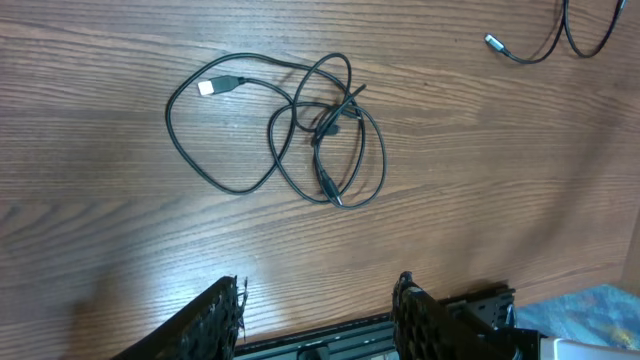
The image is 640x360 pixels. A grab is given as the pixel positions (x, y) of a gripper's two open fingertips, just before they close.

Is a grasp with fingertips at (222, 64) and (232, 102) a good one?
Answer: Yes

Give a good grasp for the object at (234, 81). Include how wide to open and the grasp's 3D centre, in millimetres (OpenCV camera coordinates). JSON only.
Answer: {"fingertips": [[218, 65], [225, 103]], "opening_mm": 39, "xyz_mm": [-105, -101, 343]}

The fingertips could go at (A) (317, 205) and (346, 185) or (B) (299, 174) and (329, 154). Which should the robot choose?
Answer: B

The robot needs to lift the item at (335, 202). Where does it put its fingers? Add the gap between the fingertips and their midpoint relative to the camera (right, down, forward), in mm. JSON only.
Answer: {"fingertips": [[317, 108], [326, 141]], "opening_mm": 41, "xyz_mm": [1, -66, 391]}

